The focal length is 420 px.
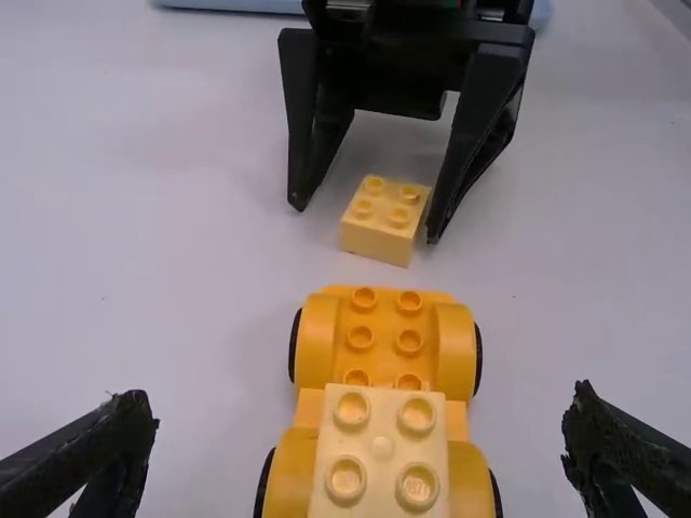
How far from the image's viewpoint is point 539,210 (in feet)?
0.705

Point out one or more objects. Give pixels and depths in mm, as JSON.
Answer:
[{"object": "mounted block", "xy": [382, 447], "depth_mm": 100}]

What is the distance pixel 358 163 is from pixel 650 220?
154 mm

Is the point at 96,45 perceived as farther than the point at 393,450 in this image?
Yes

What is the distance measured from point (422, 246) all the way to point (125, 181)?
0.163 meters

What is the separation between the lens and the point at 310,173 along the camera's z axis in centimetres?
20.3

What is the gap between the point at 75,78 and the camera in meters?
0.305

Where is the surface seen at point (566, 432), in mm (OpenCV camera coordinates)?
(49, 39, 96)

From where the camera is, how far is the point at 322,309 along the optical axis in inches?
5.45

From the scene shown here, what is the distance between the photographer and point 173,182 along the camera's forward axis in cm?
22.7

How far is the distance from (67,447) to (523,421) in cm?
13.2

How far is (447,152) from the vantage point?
17.4 centimetres

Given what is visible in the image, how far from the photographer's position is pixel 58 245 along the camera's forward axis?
19.5cm

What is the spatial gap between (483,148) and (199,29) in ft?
0.969

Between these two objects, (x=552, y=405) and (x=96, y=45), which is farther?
(x=96, y=45)

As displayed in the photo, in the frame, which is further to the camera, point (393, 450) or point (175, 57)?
point (175, 57)

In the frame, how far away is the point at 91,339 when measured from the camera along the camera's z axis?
0.535 ft

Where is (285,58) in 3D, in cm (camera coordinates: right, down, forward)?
(-3.1, -9.2, 19.0)
